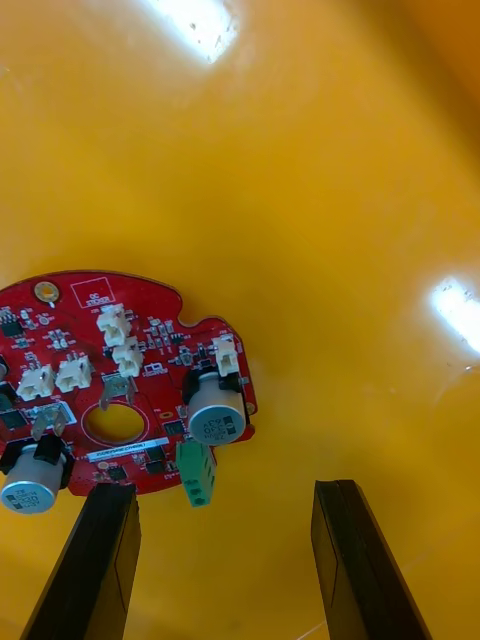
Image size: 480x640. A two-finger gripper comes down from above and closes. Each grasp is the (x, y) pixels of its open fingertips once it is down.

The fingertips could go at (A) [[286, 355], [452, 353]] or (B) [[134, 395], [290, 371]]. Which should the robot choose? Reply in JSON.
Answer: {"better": "B", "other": "misses"}

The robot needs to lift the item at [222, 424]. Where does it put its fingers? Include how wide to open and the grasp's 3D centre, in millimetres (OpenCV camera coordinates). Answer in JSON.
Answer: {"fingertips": [[167, 371], [265, 394]], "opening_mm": 31, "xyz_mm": [-4, 22, 115]}

